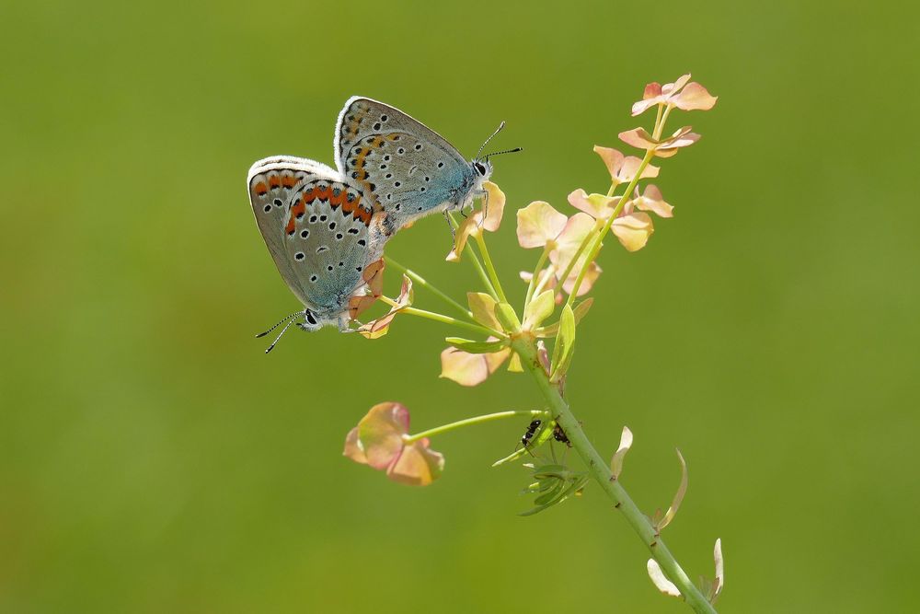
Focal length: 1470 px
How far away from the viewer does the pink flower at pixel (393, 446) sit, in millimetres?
130

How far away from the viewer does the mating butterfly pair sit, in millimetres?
155

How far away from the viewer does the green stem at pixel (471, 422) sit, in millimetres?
130

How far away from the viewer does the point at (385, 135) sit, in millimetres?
157

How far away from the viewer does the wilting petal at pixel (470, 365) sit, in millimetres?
147

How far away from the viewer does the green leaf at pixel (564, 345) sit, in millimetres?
127

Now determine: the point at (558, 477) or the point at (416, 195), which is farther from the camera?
point at (416, 195)

